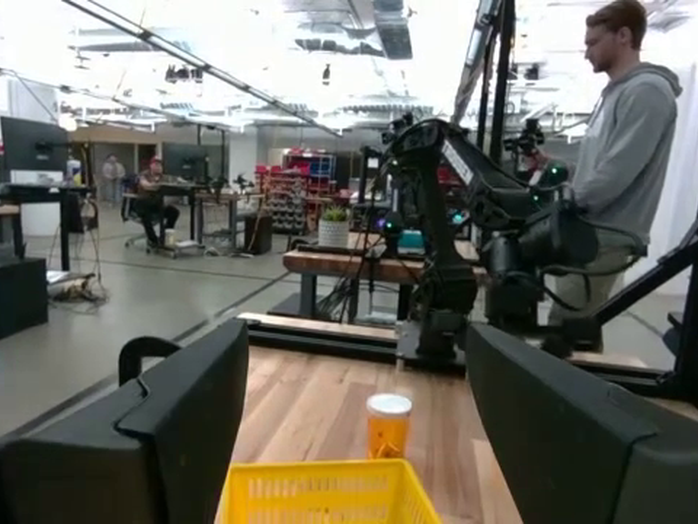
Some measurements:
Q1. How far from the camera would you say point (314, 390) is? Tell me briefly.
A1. The depth of point (314, 390) is 0.673 m.

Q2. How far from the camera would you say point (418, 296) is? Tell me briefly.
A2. The depth of point (418, 296) is 0.784 m.

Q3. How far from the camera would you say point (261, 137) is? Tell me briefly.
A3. The depth of point (261, 137) is 5.092 m.

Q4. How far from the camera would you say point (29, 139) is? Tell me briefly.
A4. The depth of point (29, 139) is 3.262 m.

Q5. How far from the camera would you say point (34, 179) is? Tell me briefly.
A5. The depth of point (34, 179) is 3.368 m.

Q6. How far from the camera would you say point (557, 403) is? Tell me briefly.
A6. The depth of point (557, 403) is 0.075 m.

